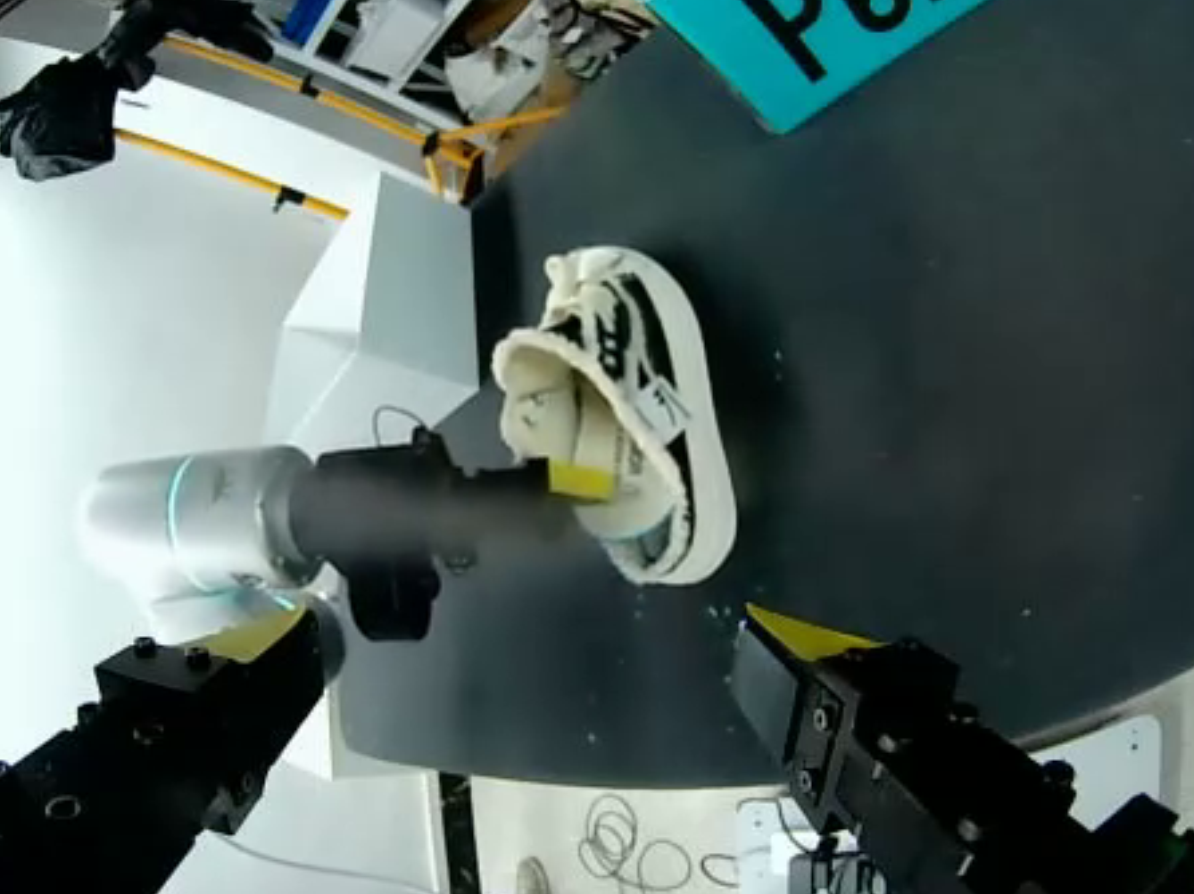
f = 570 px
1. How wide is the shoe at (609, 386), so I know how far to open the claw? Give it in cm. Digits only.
13.4
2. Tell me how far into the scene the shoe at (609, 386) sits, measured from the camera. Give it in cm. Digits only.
31.3
